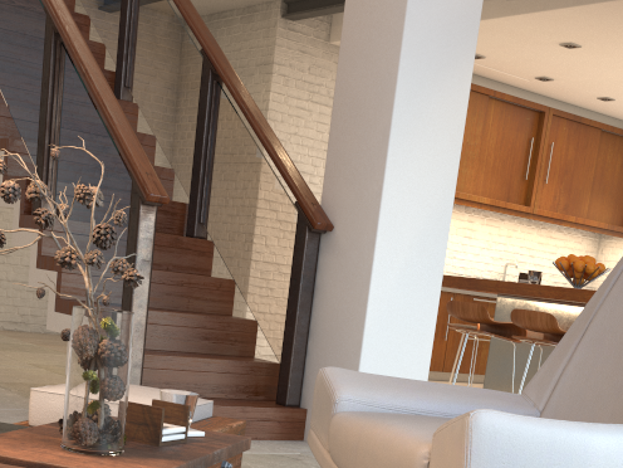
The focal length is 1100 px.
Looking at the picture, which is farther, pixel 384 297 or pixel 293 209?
pixel 293 209

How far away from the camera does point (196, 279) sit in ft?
19.1

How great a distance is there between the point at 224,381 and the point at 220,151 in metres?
1.36

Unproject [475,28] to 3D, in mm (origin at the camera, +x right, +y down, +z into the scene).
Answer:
(748, -902, 5410)

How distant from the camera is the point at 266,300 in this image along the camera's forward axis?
18.5ft

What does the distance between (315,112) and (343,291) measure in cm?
517

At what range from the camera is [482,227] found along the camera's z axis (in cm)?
1160

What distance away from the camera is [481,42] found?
31.2 ft

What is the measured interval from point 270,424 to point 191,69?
2.19 metres

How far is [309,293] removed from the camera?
5.40m

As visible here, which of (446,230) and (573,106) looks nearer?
(446,230)

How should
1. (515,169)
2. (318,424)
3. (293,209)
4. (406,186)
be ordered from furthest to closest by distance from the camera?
(515,169) → (293,209) → (406,186) → (318,424)

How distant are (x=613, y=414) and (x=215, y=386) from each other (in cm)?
268

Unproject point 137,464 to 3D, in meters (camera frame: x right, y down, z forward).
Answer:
(-0.33, 0.42, 2.04)

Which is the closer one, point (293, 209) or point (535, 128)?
point (293, 209)

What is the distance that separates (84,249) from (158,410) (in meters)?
3.12

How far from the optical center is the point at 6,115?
6.26m

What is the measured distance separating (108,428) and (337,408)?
46.5 inches

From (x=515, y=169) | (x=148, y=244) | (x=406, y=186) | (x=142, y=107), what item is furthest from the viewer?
(x=515, y=169)

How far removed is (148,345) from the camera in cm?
539

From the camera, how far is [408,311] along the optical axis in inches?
207

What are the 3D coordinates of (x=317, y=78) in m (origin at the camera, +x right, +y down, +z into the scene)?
(0.05, -1.30, 10.25)

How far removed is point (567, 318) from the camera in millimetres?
6823
